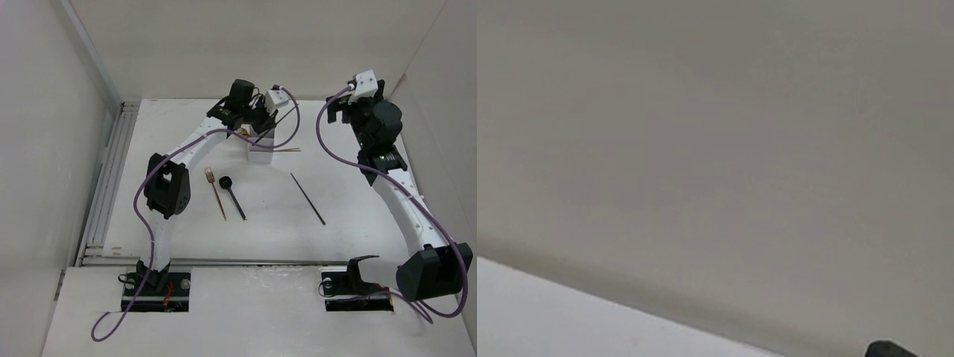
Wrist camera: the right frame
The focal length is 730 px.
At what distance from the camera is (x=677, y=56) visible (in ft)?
1.593

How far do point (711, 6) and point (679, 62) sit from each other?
0.144 ft

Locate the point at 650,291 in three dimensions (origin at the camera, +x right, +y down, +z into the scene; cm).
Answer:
(-5.7, 9.9, 63.0)

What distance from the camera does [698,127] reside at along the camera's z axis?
518 millimetres

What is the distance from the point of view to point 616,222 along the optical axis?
58.3 centimetres

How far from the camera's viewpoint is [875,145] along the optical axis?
20.20 inches

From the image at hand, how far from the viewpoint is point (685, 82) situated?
497 millimetres

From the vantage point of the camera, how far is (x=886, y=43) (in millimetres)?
466

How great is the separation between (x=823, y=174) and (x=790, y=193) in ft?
0.097

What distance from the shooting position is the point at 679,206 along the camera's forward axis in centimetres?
56.5

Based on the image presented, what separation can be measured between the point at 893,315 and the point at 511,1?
0.388 m

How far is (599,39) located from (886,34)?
18.0cm

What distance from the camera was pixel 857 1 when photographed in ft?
1.482

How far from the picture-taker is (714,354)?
611 mm

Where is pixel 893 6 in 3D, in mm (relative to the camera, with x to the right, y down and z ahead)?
(105, -100, 451)

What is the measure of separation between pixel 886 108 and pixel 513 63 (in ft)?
0.825

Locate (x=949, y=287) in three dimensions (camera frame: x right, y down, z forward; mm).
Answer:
(187, 88, 589)
